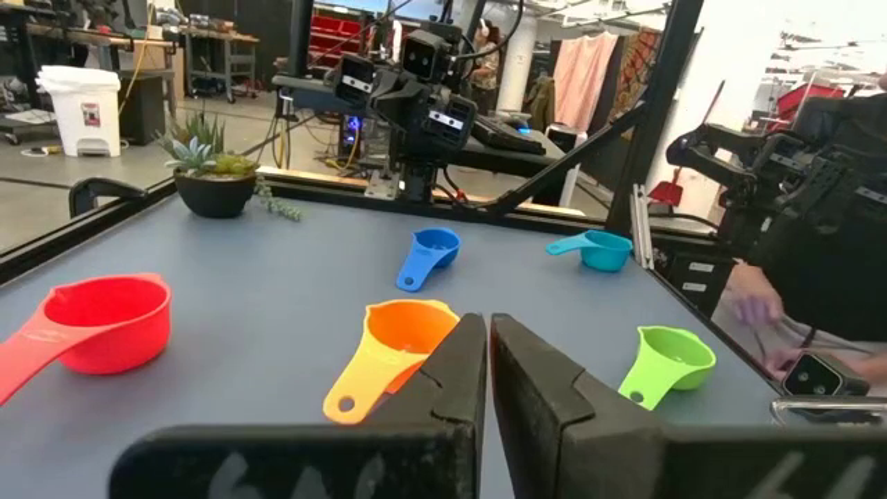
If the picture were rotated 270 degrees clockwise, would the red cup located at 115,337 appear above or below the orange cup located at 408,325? below
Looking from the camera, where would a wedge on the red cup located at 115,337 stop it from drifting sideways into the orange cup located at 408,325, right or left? right
